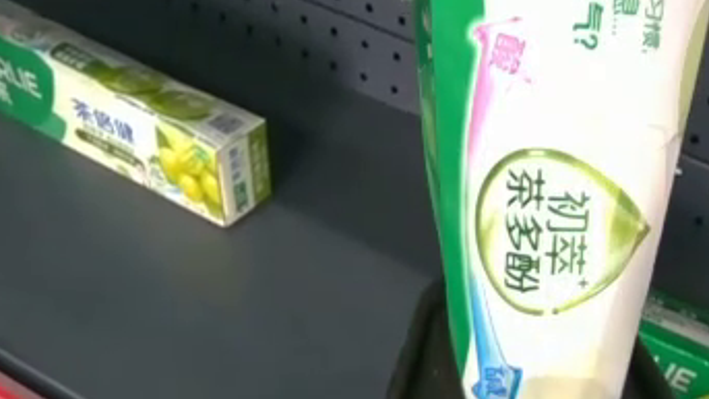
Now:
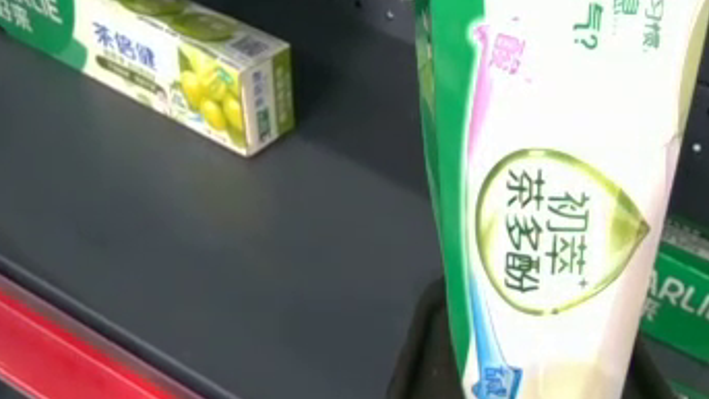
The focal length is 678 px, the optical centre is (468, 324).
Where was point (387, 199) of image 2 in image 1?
[362, 267]
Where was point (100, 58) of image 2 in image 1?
[79, 131]
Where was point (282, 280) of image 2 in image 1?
[259, 354]
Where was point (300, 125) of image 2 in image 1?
[277, 192]
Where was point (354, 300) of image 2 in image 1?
[330, 373]
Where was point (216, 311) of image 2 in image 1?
[194, 388]
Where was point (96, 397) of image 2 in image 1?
out of view
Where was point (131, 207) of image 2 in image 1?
[110, 283]
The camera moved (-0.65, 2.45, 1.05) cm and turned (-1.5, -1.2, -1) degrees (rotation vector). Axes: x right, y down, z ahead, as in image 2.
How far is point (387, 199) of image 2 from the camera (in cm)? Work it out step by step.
In image 1: (362, 267)
Lens distortion: small
Without the rotation = (362, 267) rotated by (1.5, 1.2, 1) degrees = (377, 248)
Shift in y = 248 - 199 = 49 px
Pixels from centre = 248 - 324 = -76 px
Depth = (focal length * move down - pixels from centre * move ahead) / shift = (678 * 2.45 - (-76) * 1.05) / 49 = (1661.1 - (-79.8)) / 49 = 1740.9 / 49 = 35.5 cm
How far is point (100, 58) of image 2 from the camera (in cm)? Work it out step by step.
In image 1: (79, 131)
Lens distortion: small
Without the rotation = (79, 131) rotated by (1.5, 1.2, 1) degrees = (98, 107)
Shift in y = 107 - 58 = 49 px
Pixels from centre = 107 - 324 = -217 px
Depth = (focal length * move down - pixels from centre * move ahead) / shift = (678 * 2.45 - (-217) * 1.05) / 49 = (1661.1 - (-227.85)) / 49 = 1888.95 / 49 = 38.6 cm
